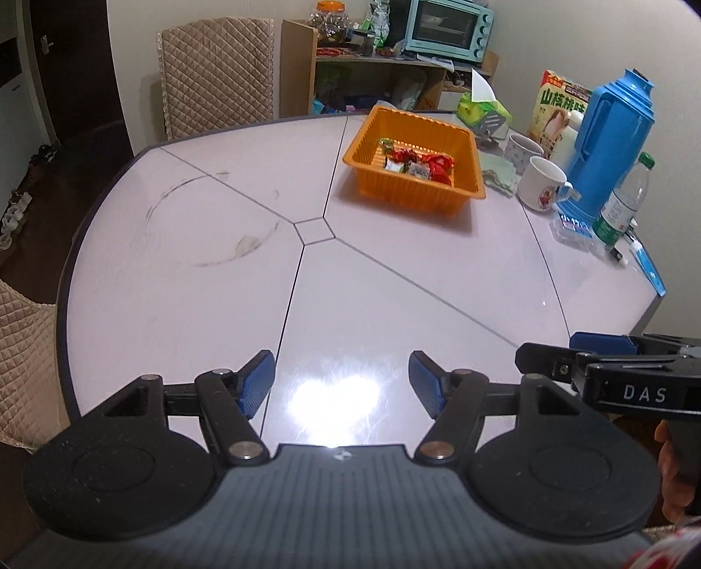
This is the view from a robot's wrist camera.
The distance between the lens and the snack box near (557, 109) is 0.597m.
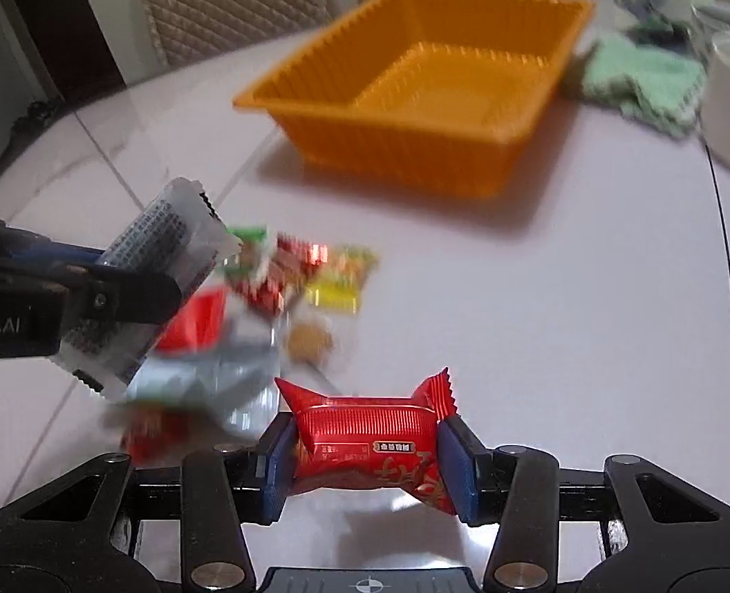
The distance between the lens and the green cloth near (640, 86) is 0.346m.
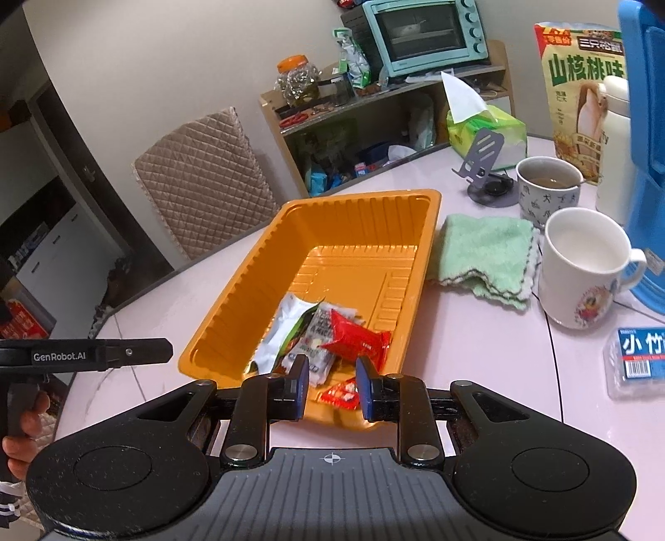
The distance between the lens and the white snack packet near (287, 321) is 0.329m.
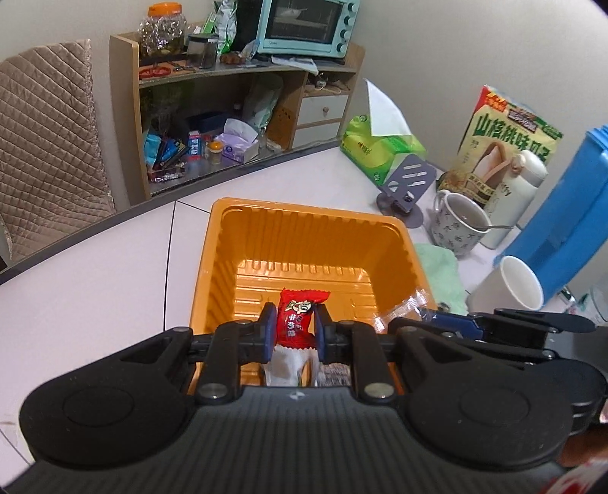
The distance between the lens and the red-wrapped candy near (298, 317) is 0.148m.
